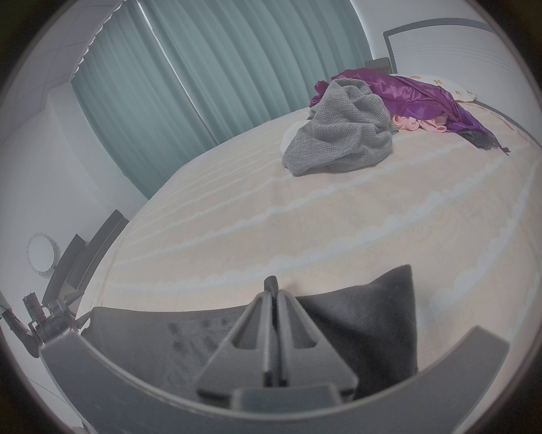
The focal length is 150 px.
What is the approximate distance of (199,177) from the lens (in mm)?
501

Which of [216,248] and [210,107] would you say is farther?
[210,107]

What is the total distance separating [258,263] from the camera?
143 millimetres

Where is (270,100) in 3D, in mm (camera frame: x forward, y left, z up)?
(1063, 0, 1008)

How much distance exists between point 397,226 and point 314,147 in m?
0.155

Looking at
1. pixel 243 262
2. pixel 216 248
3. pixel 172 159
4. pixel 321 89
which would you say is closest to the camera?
pixel 243 262

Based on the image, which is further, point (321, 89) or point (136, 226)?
point (136, 226)

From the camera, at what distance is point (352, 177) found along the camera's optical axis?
0.173 m

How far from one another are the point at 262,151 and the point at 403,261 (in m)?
0.402

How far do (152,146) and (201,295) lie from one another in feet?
6.494

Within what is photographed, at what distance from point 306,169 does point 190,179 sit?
0.519 m

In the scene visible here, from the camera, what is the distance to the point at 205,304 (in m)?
0.129

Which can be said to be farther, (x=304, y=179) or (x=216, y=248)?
(x=304, y=179)

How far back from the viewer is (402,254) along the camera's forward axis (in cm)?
9.0

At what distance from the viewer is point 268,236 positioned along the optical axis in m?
0.163

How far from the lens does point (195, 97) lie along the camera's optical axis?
1.019 m

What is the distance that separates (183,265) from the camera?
7.37 inches

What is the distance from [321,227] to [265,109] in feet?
4.495

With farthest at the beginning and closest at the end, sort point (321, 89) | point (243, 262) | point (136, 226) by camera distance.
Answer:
point (136, 226)
point (321, 89)
point (243, 262)

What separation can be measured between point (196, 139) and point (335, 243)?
5.384ft

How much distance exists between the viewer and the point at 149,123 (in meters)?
1.133

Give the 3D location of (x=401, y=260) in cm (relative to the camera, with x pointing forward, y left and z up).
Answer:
(8.7, -10.2, -3.4)

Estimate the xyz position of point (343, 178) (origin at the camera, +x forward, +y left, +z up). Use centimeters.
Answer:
(17.8, -9.6, 5.1)
